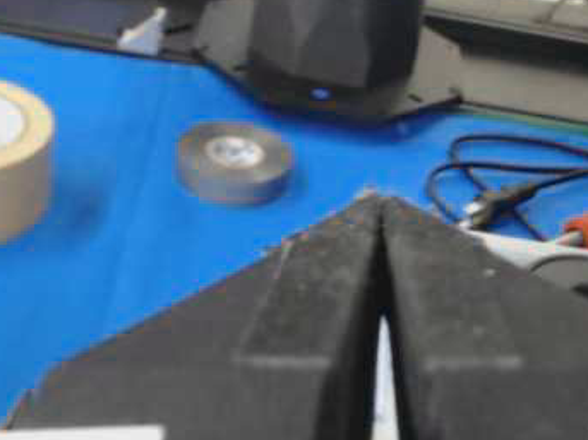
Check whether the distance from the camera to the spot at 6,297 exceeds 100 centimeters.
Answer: no
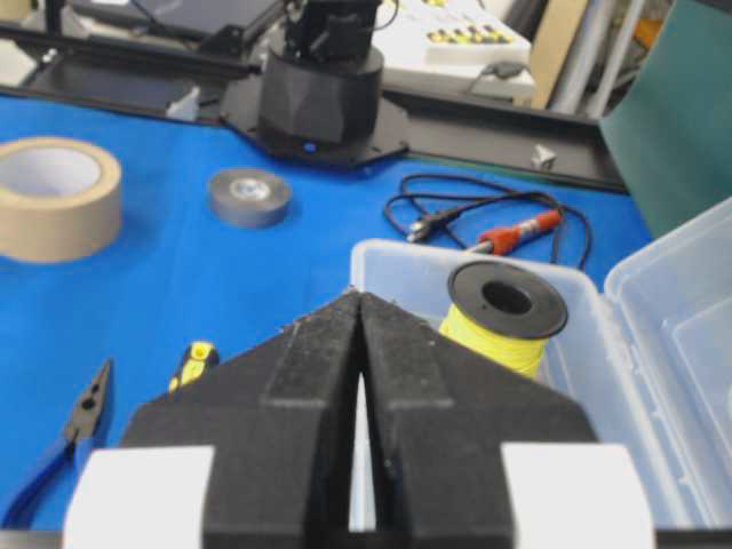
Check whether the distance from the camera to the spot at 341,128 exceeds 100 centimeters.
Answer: no
